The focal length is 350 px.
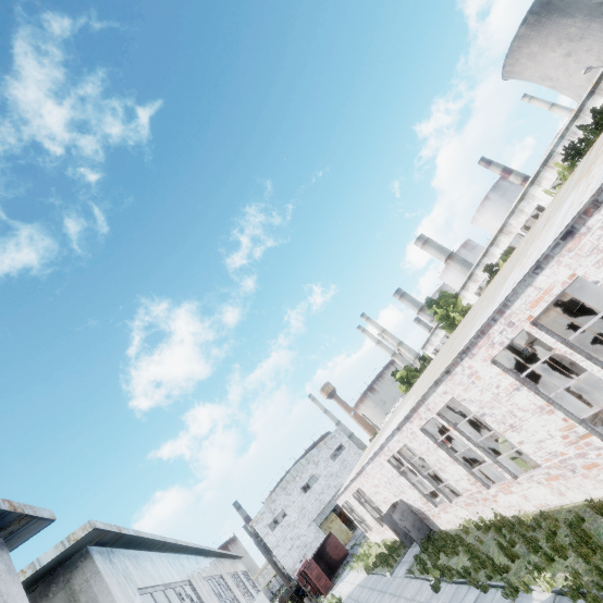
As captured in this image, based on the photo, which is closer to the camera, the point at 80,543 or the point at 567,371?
the point at 80,543

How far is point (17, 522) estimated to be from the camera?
4.75m

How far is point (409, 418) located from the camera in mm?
14960

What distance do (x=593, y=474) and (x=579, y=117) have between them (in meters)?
35.2

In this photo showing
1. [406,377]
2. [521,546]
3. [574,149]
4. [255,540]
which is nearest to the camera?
[521,546]

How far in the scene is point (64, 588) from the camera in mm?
6448

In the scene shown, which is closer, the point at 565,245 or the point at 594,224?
the point at 594,224

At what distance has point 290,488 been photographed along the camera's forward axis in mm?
52051

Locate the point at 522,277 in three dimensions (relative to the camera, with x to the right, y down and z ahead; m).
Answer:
(4.71, -0.53, 7.47)

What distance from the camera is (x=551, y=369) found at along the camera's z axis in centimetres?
2160

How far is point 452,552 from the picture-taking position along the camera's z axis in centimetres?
1550

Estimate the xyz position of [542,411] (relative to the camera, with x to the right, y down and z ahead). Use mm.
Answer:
(6489, 2971, 9549)

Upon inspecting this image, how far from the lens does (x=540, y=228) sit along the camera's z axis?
32.9 ft

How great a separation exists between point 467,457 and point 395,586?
995cm

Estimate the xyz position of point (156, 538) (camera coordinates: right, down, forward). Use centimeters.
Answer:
(-407, 661, 983)

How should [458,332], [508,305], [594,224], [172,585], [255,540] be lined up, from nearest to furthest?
[594,224]
[508,305]
[172,585]
[458,332]
[255,540]

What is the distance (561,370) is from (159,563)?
853 inches

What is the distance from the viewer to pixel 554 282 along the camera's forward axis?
7335mm

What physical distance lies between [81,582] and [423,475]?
15182 millimetres

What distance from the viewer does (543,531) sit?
1040 centimetres

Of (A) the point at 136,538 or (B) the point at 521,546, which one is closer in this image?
(A) the point at 136,538

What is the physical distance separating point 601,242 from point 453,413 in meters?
25.4

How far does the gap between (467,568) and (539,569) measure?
14.9 ft
